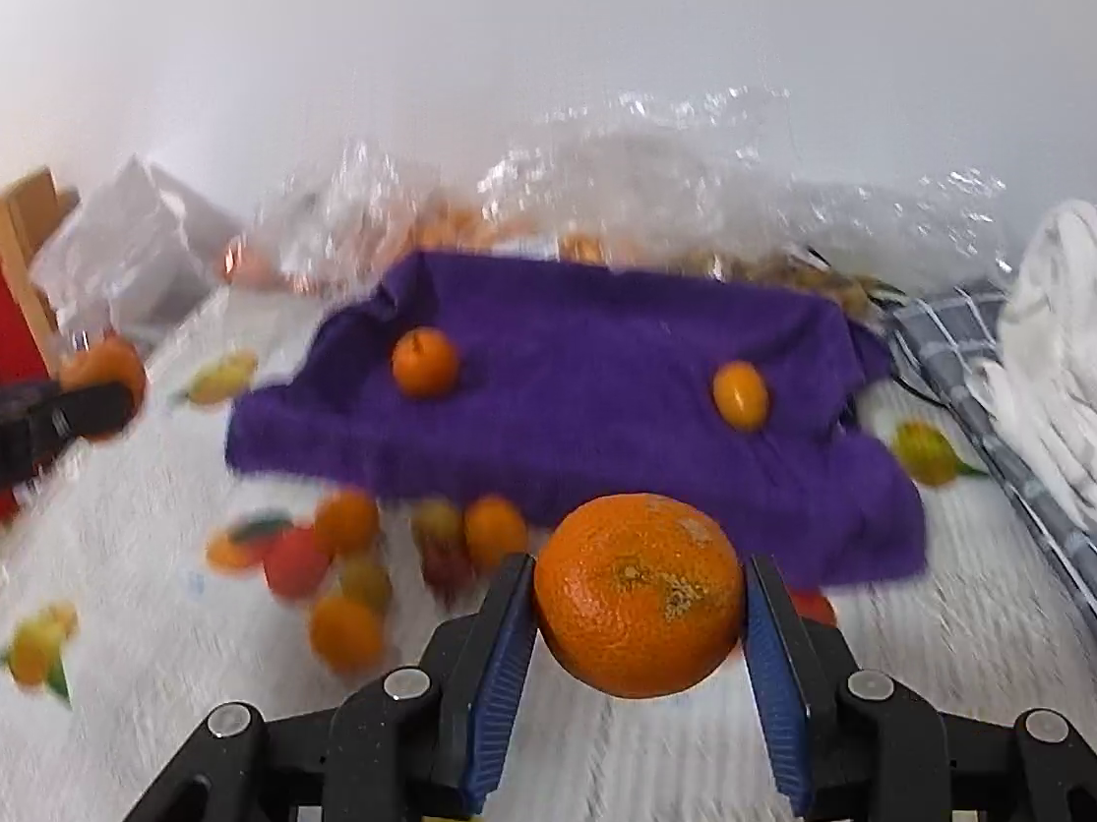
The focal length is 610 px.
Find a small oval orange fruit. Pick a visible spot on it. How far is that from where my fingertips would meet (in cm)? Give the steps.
Where the fingertips would meet: at (644, 582), depth: about 12.9 cm
Small oval orange fruit: at (737, 383), depth: about 34.6 cm
Ahead = object depth - fingertip depth = 34.6 - 12.9 = 21.7 cm
Right of the fingertips: about 5.5 cm
Down from the fingertips: about -5.5 cm
Total distance = sqrt(ahead^2 + right^2 + down^2) = sqrt(21.7^2 + 5.5^2 + (-5.5)^2) = 23.1 cm
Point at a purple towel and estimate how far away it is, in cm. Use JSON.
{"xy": [584, 392], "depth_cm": 37.3}
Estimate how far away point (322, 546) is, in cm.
26.2
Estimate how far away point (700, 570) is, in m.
0.10
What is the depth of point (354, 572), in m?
0.25
